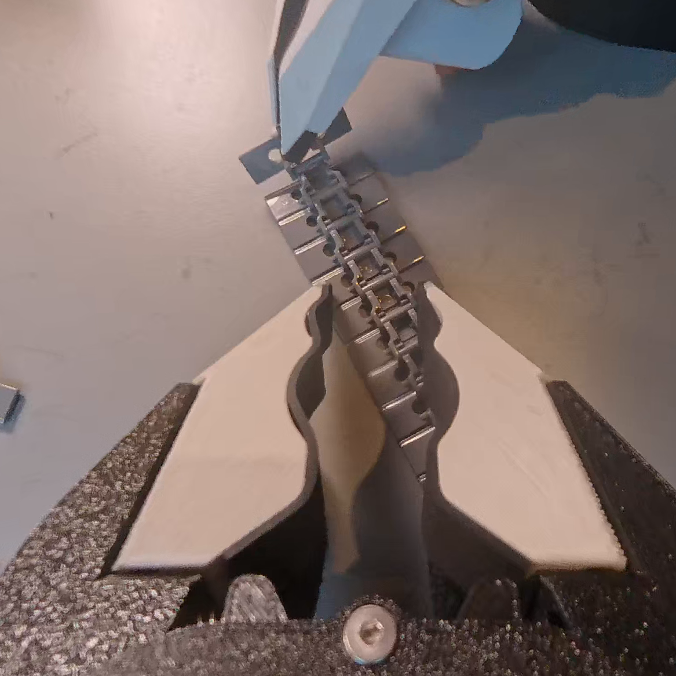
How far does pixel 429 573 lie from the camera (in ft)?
0.45

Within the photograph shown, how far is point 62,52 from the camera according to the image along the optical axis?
190 millimetres

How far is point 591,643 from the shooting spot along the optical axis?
0.05 m

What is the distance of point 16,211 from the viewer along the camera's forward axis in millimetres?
177

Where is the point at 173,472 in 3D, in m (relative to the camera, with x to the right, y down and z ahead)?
(-0.026, 0.022, 0.079)

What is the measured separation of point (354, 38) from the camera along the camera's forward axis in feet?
0.38

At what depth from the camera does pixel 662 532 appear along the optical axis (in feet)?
0.21

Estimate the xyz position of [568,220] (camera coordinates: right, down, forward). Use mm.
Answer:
(82, -41, 156)

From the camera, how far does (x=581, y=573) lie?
0.06m

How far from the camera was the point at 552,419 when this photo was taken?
3.28 inches

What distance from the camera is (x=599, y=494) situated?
6.9 centimetres

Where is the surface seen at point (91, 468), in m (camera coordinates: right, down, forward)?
(-0.075, 0.041, 0.154)

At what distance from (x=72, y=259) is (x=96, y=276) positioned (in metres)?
0.01
